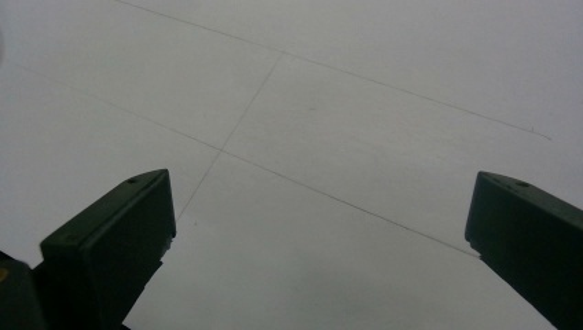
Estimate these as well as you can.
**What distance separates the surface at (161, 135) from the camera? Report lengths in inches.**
8.0 in

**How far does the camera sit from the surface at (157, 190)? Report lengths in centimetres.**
8.2 cm

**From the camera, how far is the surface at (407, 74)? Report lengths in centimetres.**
21.5 cm

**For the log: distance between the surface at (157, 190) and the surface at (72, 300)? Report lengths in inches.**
1.3 in

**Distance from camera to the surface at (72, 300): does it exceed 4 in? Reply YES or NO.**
NO

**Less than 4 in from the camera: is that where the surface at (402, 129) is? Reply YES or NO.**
NO

